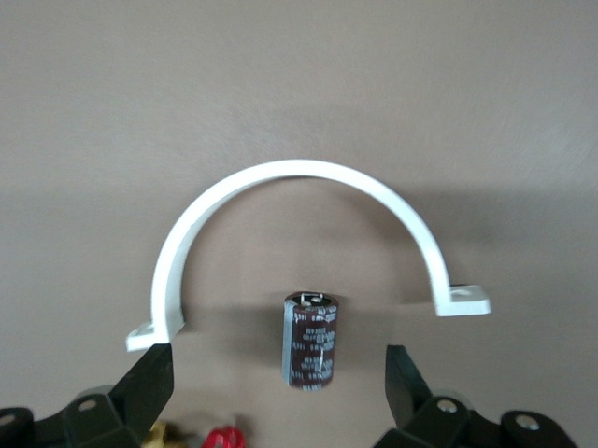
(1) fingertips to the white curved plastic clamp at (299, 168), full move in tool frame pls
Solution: right by 9 millimeters, then up by 90 millimeters, then forward by 28 millimeters
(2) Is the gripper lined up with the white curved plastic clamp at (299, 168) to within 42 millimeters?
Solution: no
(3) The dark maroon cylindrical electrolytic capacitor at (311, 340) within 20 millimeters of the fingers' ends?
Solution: no
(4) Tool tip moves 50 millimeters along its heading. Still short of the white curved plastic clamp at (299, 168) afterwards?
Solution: no
